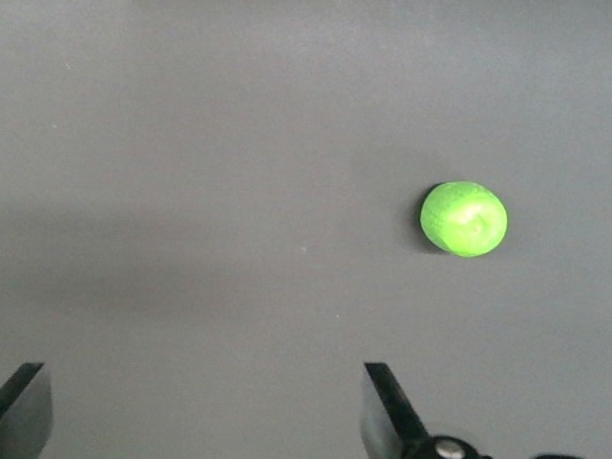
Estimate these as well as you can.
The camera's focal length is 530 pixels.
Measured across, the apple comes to 0.08 m.
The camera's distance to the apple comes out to 0.48 m.
